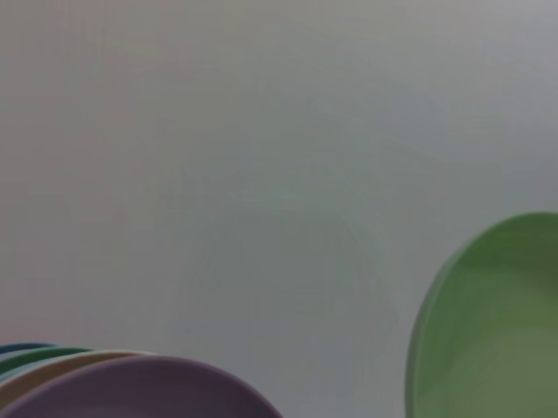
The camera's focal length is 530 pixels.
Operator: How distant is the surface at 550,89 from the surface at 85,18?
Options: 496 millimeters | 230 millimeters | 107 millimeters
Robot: 496 millimeters
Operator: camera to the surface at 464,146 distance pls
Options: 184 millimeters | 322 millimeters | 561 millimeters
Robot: 561 millimeters
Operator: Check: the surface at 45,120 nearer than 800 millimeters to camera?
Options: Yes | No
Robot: Yes
